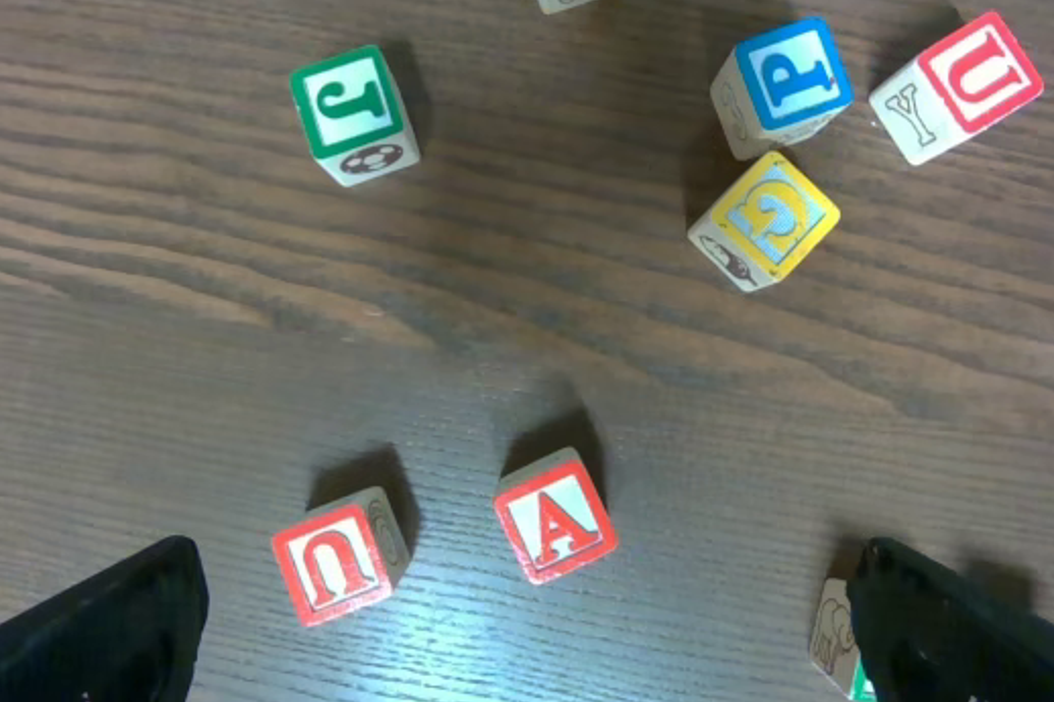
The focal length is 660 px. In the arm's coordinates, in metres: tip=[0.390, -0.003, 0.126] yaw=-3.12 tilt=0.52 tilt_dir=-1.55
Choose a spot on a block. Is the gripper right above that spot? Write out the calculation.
Block: at (971, 80)
Spot straight below the gripper: (518, 474)
Error right in the image ≈ 0.139 m
Error up in the image ≈ 0.122 m
Image right, in the arm's axes = (cos(yaw), sin(yaw)) = (cos(-3.12), sin(-3.12)) = (-1.000, -0.022)
Image up, in the arm's axes = (-sin(yaw), cos(yaw)) = (0.022, -1.000)
Move = error right · image right + error up · image up = 0.139 · (-1.000, -0.022) + 0.122 · (0.022, -1.000) = (-0.136, -0.125) m
Target = tip + move = (0.390, -0.003) + (-0.136, -0.125) = (0.254, -0.128) m
Distance to move = √((-0.136)² + (-0.125)²) = 0.185 m
Lined up (within 0.02 m)? 0.185 ≥ 0.02, so no
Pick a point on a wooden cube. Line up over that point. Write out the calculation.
Wooden cube: at (772, 218)
Spot straight below the gripper: (518, 474)
Error right in the image ≈ 0.077 m
Error up in the image ≈ 0.078 m
Image right, in the arm's axes = (cos(yaw), sin(yaw)) = (cos(-3.12), sin(-3.12)) = (-1.000, -0.022)
Image up, in the arm's axes = (-sin(yaw), cos(yaw)) = (0.022, -1.000)
Move = error right · image right + error up · image up = 0.077 · (-1.000, -0.022) + 0.078 · (0.022, -1.000) = (-0.075, -0.080) m
Target = tip + move = (0.390, -0.003) + (-0.075, -0.080) = (0.315, -0.083) m
Distance to move = √((-0.075)² + (-0.080)²) = 0.110 m
Lined up before moving (within 0.02 m)? 0.110 ≥ 0.02, so no
